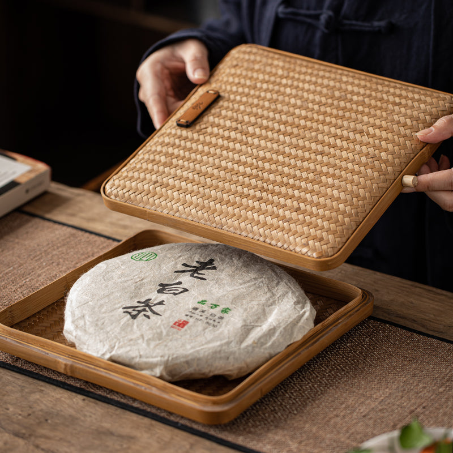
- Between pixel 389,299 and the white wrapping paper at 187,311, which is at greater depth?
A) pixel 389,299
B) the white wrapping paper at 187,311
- A
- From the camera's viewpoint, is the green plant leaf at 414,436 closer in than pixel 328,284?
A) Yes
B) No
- A
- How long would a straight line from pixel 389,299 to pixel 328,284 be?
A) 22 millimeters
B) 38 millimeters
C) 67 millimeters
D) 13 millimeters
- C
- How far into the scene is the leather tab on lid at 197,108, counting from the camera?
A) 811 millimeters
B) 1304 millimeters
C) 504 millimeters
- A
